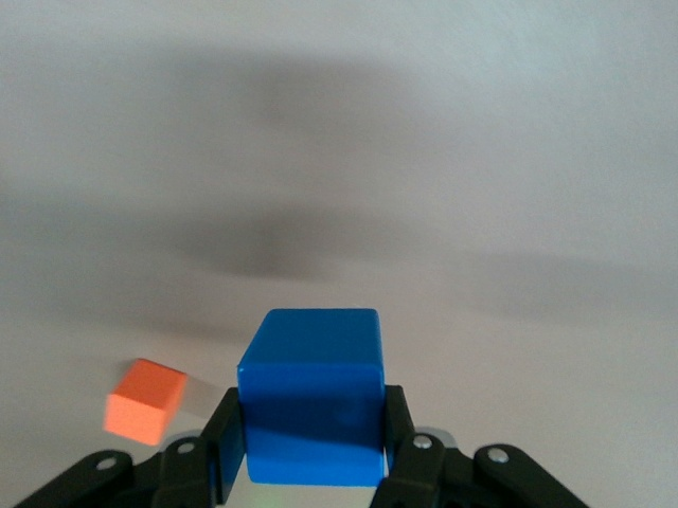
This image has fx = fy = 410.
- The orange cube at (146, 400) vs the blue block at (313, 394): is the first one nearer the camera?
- No.
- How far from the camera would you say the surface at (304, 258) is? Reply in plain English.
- It's 13.1 in away.
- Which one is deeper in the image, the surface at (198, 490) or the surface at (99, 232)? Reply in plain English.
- I'd go with the surface at (99, 232).
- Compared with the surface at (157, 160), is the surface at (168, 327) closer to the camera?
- No.
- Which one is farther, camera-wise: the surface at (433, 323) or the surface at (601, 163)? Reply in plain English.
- The more distant is the surface at (433, 323).
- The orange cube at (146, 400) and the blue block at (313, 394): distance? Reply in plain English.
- It's about 11.6 in.
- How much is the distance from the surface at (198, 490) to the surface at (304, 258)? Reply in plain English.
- It's about 9.8 in.
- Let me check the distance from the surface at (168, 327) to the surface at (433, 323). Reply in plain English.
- Estimated: 9.5 in.
